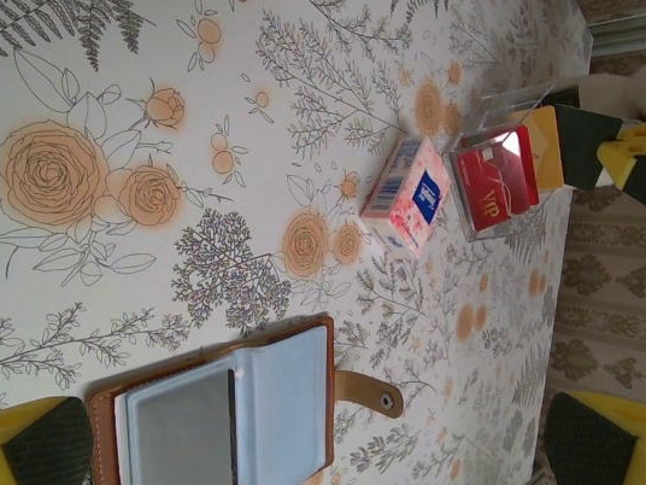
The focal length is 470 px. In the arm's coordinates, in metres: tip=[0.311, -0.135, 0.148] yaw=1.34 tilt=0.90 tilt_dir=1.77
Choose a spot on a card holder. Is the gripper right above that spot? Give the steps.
Card holder: at (272, 389)
Spot straight below the gripper: (56, 309)
Error right in the picture ≈ 0.107 m
Error up in the picture ≈ -0.065 m
Picture right, in the arm's axes = (cos(yaw), sin(yaw)) = (cos(1.34), sin(1.34)) = (0.229, 0.973)
Picture up, in the arm's axes = (-sin(yaw), cos(yaw)) = (-0.973, 0.229)
Move = error right × picture right + error up × picture up = 0.107 × (0.229, 0.973) + (-0.065) × (-0.973, 0.229) = (0.088, 0.089) m
Goal = tip + move = (0.311, -0.135) + (0.088, 0.089) = (0.399, -0.046) m
Length of the move = √(0.088² + 0.089²) = 0.125 m
Lined up (within 0.02 m)? 0.125 ≥ 0.02, so no
